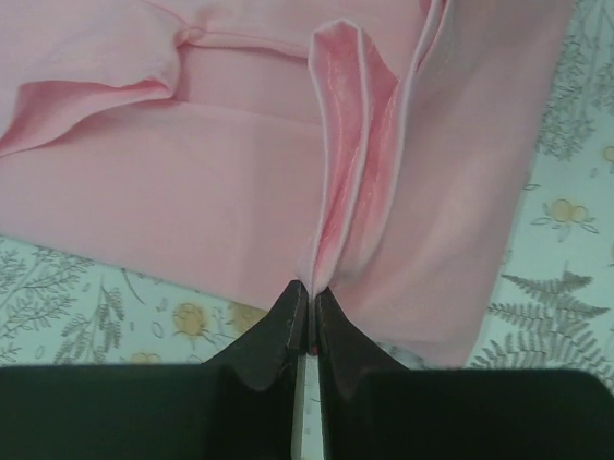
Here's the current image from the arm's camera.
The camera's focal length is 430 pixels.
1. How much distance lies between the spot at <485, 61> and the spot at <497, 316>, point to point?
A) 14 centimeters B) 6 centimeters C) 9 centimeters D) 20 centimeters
A)
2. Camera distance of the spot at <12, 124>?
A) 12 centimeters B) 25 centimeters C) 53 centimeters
B)
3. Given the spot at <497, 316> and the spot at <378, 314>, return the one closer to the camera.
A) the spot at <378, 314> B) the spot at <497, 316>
A)
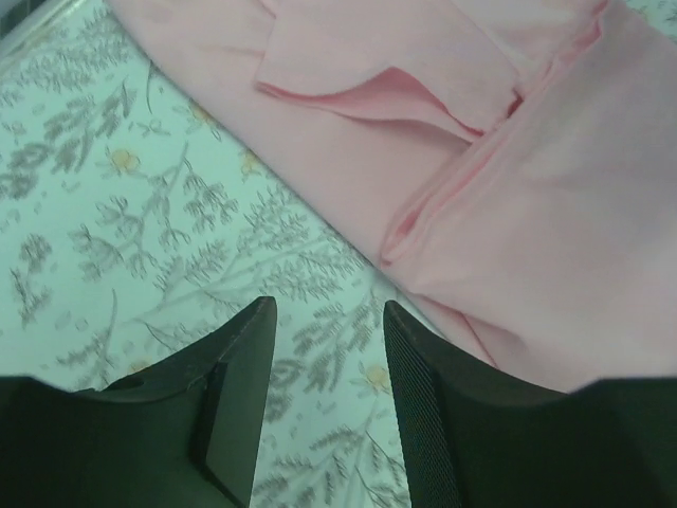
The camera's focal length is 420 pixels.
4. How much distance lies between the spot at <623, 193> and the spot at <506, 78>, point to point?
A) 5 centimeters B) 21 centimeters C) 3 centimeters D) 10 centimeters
D)
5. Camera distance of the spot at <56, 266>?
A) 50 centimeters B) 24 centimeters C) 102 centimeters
B)
